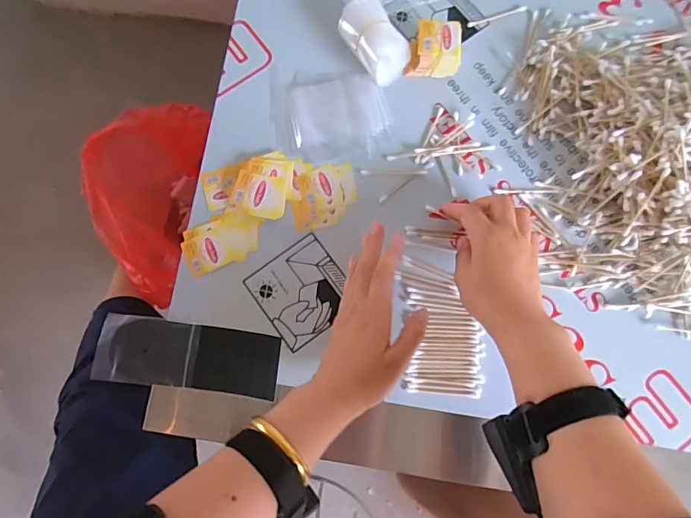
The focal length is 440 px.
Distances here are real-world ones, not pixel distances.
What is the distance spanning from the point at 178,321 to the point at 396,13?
431 millimetres

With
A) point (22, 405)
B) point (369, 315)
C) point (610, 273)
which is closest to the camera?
point (369, 315)

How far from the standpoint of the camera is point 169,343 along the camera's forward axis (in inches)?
17.29

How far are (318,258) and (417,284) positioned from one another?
0.107 meters

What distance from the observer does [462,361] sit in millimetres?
439

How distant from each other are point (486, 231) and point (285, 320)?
215mm

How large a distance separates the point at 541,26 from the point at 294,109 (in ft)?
0.987

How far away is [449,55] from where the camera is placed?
18.45 inches

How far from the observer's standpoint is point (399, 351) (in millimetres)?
369

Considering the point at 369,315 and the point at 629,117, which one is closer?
the point at 369,315

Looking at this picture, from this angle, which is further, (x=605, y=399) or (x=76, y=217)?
(x=76, y=217)

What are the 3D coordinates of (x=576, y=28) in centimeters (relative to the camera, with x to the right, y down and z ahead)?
(26.2, -26.1, 49.9)

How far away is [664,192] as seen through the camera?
1.372 feet

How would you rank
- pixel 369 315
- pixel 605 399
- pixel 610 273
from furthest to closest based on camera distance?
pixel 610 273, pixel 369 315, pixel 605 399

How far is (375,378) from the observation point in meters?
0.363

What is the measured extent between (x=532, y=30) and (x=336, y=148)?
26.7 cm

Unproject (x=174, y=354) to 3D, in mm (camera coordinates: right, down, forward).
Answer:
(-170, 95, 437)

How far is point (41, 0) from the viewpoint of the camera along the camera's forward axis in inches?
43.18

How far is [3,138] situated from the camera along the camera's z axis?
3.632 ft

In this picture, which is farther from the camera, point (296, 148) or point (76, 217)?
point (76, 217)

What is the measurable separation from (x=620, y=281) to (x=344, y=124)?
1.088 feet

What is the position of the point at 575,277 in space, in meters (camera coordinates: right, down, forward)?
(0.237, 0.019, 0.453)

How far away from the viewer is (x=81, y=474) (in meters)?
0.420
